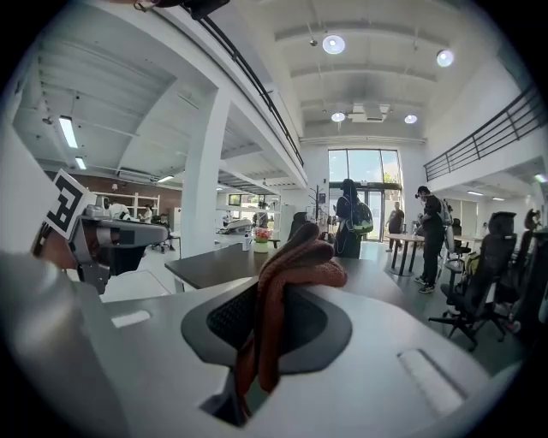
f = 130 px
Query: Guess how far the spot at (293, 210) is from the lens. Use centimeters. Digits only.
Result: 534.0
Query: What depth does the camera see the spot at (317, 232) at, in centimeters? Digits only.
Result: 9.2
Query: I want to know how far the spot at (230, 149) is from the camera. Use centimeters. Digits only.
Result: 277.3
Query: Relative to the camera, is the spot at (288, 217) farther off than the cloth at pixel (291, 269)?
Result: yes
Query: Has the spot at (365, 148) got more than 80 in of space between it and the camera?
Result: yes
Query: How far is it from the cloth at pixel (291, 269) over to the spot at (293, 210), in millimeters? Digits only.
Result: 5321
